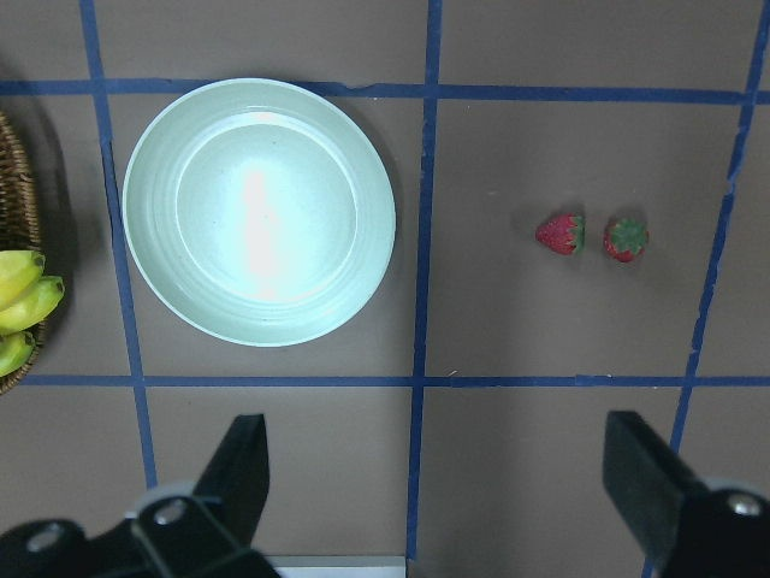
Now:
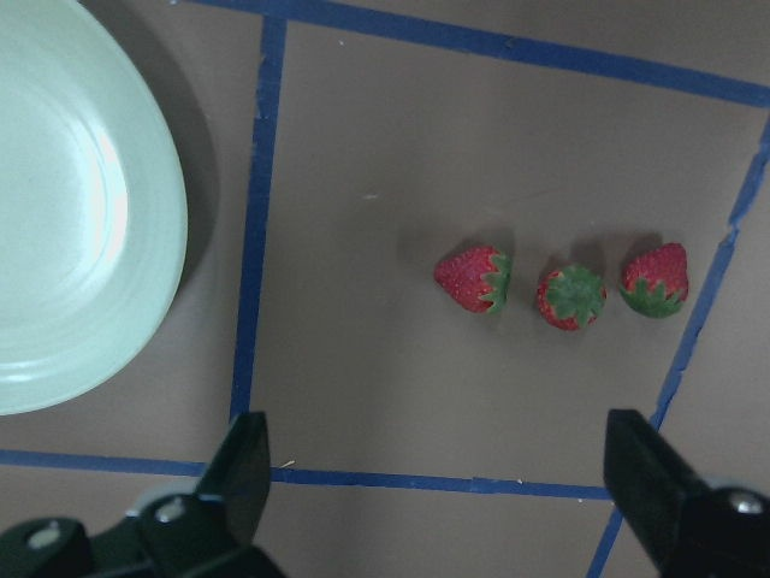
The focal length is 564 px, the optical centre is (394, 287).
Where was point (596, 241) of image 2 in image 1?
[638, 203]
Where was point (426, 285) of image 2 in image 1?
[531, 244]
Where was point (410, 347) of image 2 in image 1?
[525, 286]
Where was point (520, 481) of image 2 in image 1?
[609, 375]
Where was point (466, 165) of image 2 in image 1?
[548, 166]
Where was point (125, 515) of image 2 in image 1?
[352, 416]
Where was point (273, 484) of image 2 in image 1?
[444, 389]
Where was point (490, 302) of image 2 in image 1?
[574, 246]
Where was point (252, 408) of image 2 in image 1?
[428, 337]
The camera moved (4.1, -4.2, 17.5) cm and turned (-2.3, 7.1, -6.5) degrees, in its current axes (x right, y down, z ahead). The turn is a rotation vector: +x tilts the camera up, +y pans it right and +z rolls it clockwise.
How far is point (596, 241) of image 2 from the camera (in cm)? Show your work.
Same point in image 1: (638, 203)
Lens distortion: small
With the camera's turn undone = (638, 203) rotated by (2.3, -7.1, 6.5) degrees = (569, 207)
Parallax in y = 207 - 241 = -34 px
Pixels from centre = 207 - 287 = -80 px
Depth = (focal length · move down - pixels from centre · move ahead) / parallax = (564 · (-4.2) - (-80) · 17.5) / (-34) = (-2368.8 - (-1400)) / (-34) = -968.8 / (-34) = 28.5 cm
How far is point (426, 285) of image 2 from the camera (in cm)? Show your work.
Same point in image 1: (531, 244)
Lens distortion: small
With the camera's turn undone = (531, 244) rotated by (2.3, -7.1, 6.5) degrees = (464, 234)
Parallax in y = 234 - 285 = -51 px
Pixels from centre = 234 - 287 = -53 px
Depth = (focal length · move down - pixels from centre · move ahead) / parallax = (564 · (-4.2) - (-53) · 17.5) / (-51) = (-2368.8 - (-927.5)) / (-51) = -1441.3 / (-51) = 28.3 cm
